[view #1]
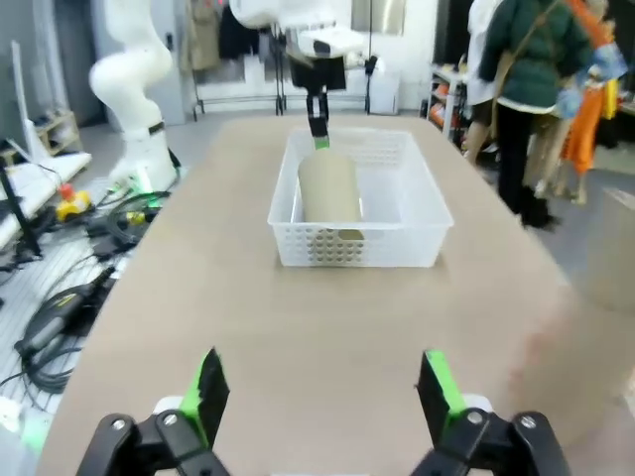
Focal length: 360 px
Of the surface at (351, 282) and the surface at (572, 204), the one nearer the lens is the surface at (351, 282).
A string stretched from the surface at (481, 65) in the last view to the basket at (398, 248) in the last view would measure 1.87 meters.
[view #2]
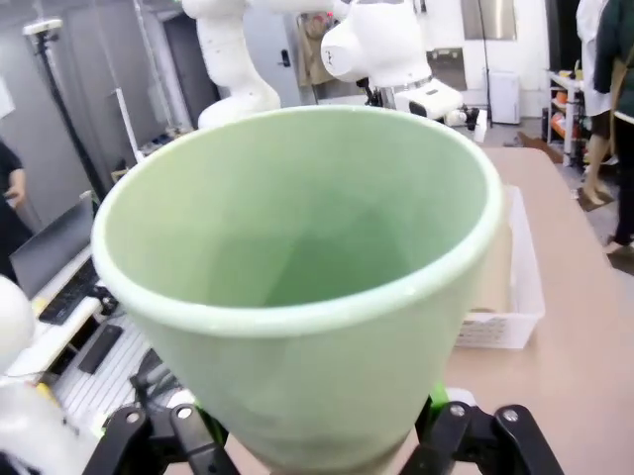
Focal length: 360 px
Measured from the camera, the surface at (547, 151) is 2.75 meters away.
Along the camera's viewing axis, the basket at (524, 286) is 0.44 meters out.
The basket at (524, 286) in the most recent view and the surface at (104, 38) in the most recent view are 3.50 meters apart.
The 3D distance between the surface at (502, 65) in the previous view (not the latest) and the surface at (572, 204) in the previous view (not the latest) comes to 1.38 meters.
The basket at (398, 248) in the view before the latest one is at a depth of 0.42 meters.
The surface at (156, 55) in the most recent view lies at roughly 3.15 meters from the camera.
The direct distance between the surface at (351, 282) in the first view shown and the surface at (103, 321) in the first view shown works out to 0.30 meters.
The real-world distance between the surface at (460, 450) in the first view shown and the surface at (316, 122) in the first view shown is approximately 0.52 meters.
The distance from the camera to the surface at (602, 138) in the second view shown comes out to 1.68 meters.
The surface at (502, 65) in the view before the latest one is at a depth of 1.57 meters.
